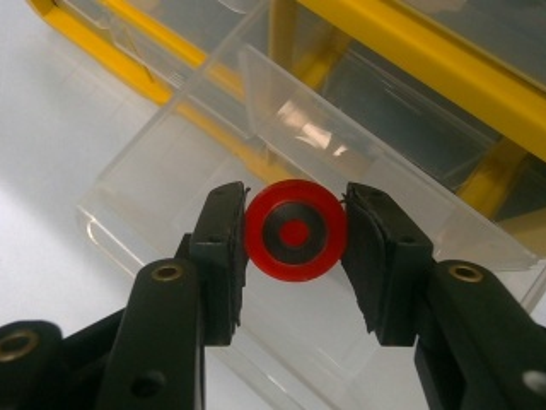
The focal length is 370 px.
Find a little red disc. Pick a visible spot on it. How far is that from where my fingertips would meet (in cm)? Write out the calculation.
Where the fingertips would meet: pixel (294, 233), depth ~ 11.2 cm
Little red disc: pixel (294, 212), depth ~ 8.9 cm
Forward = object depth - fingertip depth = 8.9 - 11.2 = -2.3 cm
Right of the fingertips ~ -0.2 cm
Down from the fingertips ~ -0.7 cm
Total distance = sqrt(forward**2 + right**2 + down**2) = sqrt((-2.3)**2 + (-0.2)**2 + (-0.7)**2) = 2.4 cm
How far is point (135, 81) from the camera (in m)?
0.307
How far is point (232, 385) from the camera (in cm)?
27.9
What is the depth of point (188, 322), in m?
0.059
